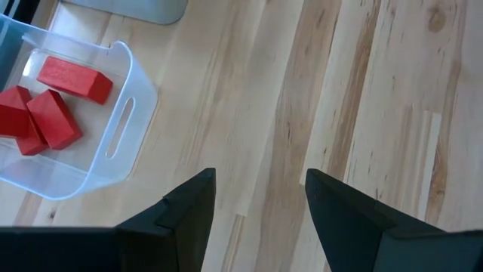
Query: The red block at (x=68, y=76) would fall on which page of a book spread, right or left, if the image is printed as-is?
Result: left
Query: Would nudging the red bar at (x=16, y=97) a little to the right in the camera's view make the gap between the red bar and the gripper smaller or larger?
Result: smaller
